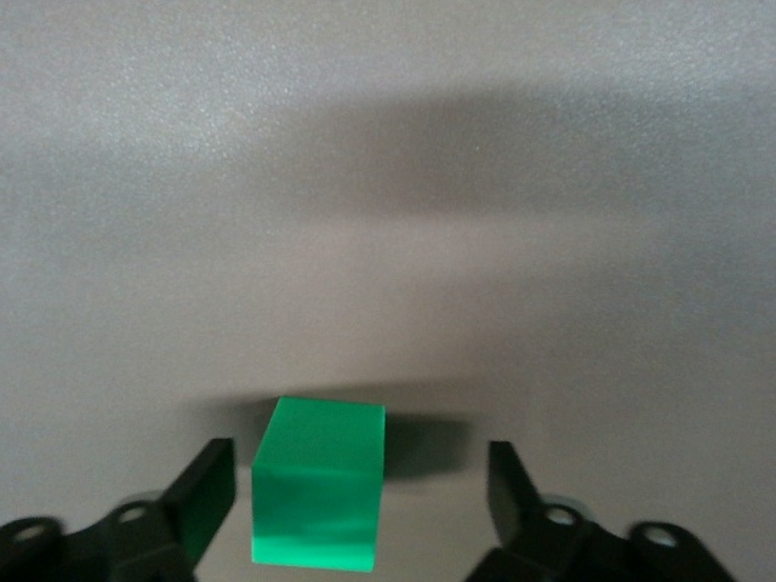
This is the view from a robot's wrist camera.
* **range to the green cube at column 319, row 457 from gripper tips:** 0.040 m.
